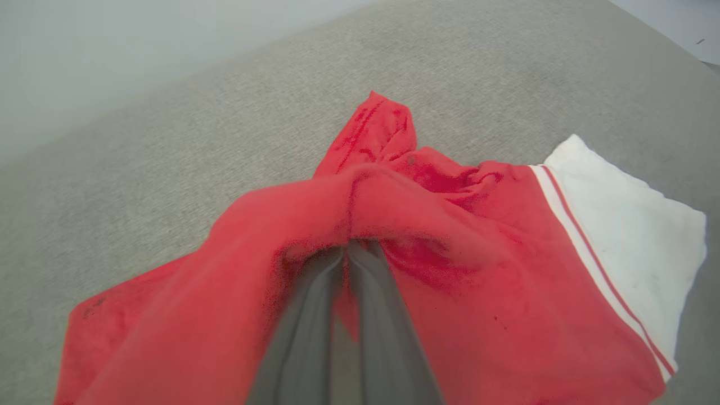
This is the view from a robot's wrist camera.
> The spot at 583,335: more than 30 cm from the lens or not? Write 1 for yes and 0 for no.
0
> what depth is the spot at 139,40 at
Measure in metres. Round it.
Looks like 0.37 m.
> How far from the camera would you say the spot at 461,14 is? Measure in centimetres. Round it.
Roughly 32 cm from the viewpoint.
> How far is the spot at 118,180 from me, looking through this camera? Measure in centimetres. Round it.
About 21 cm.
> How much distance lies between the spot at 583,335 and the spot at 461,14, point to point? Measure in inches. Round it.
It's about 14 in.
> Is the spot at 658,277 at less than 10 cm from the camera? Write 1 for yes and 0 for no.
0
